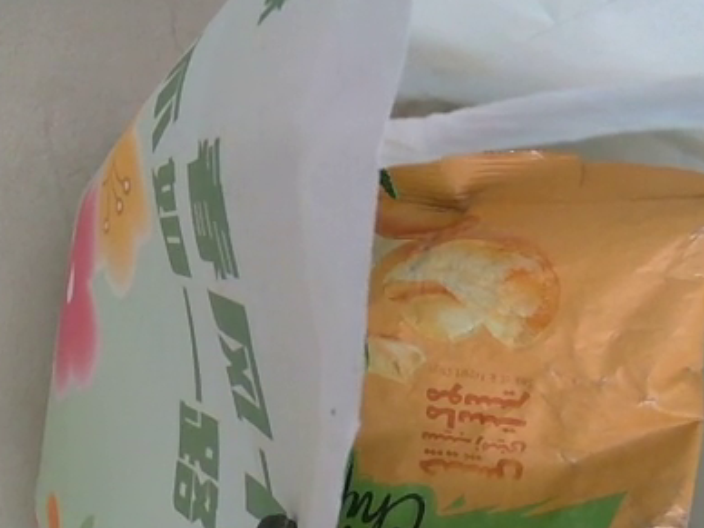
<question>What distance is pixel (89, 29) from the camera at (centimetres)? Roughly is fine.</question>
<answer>31 cm</answer>
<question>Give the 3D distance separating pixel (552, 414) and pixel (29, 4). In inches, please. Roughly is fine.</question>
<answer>11 in</answer>
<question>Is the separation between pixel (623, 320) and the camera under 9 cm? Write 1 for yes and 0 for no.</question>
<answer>0</answer>
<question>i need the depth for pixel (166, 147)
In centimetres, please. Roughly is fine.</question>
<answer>13 cm</answer>
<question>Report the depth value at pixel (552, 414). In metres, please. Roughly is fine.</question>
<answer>0.18 m</answer>
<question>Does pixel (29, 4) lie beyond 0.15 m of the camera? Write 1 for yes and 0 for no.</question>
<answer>1</answer>
